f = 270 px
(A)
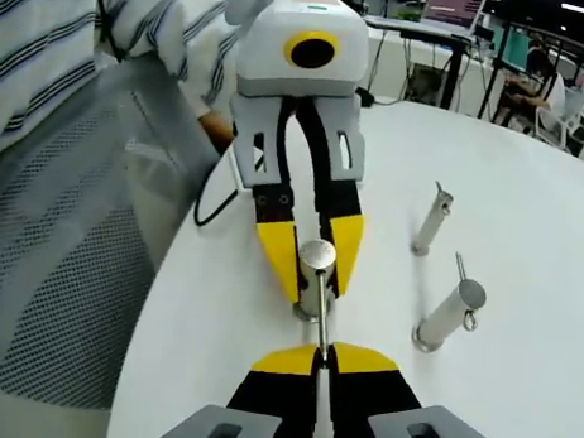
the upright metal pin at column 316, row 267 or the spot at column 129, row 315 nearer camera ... The upright metal pin at column 316, row 267.
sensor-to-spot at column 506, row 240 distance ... 22.2 centimeters.
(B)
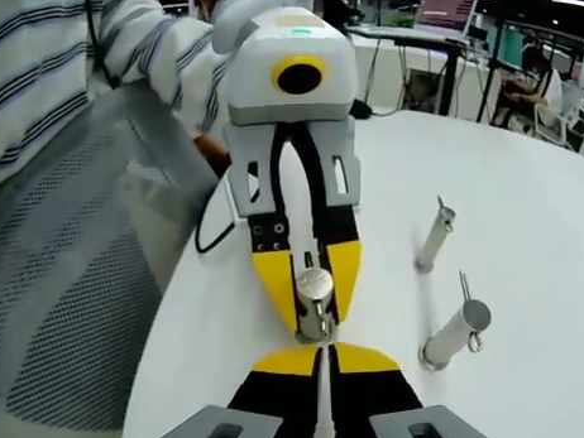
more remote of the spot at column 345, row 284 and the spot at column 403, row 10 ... The spot at column 403, row 10.
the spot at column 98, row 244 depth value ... 19.0 centimeters.
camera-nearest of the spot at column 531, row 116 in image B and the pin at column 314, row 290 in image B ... The pin at column 314, row 290 in image B.
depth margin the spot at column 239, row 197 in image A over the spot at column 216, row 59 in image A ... 6.3 centimeters.
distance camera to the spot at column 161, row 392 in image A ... 13.4 centimeters.
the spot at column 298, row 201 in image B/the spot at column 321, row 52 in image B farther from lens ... The spot at column 298, row 201 in image B.
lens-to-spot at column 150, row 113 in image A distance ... 24.2 centimeters.
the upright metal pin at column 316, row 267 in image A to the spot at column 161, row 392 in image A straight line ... 13.5 centimeters.
